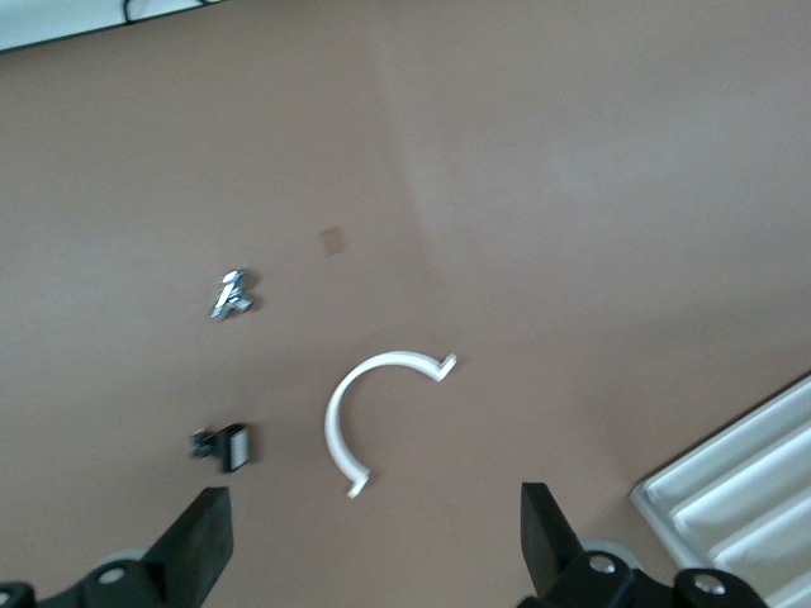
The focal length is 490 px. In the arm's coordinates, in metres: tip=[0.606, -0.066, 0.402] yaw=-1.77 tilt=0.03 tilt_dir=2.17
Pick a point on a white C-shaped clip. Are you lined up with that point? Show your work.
White C-shaped clip: at (423, 364)
Going straight down, the gripper lands at: (407, 325)
Error right in the picture ≈ 0.018 m
Error up in the picture ≈ -0.043 m
Picture right, in the arm's axes = (cos(yaw), sin(yaw)) = (cos(-1.77), sin(-1.77)) = (-0.198, -0.980)
Picture up, in the arm's axes = (-sin(yaw), cos(yaw)) = (0.980, -0.198)
Move = error right * picture right + error up * picture up = 0.018 * (-0.198, -0.980) + (-0.043) * (0.980, -0.198) = (-0.046, -0.009) m
Goal = tip + move = (0.606, -0.066) + (-0.046, -0.009) = (0.560, -0.075) m
Distance to move = sqrt((-0.046)^2 + (-0.009)^2) = 0.047 m
Lined up (within 0.02 m)? 0.047 >= 0.02, so no
